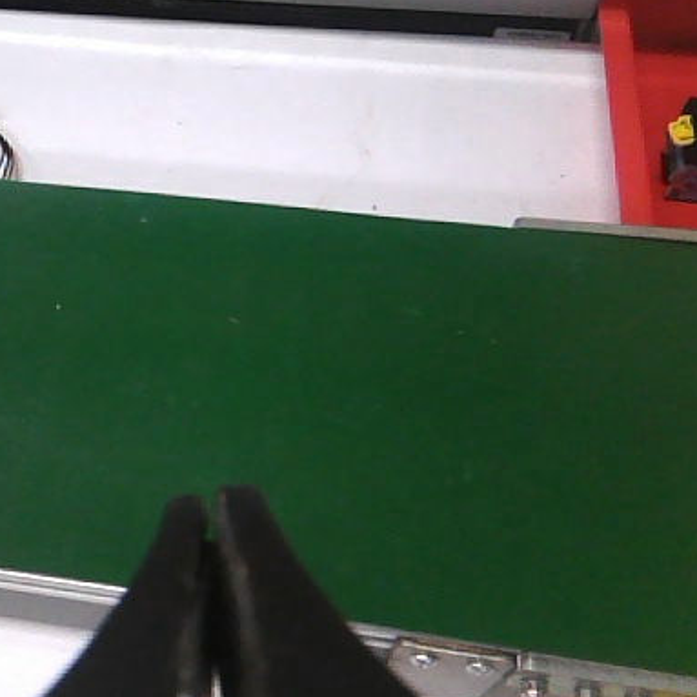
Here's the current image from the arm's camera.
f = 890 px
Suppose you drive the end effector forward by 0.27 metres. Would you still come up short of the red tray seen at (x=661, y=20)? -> Yes
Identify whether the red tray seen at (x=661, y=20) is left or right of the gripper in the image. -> right
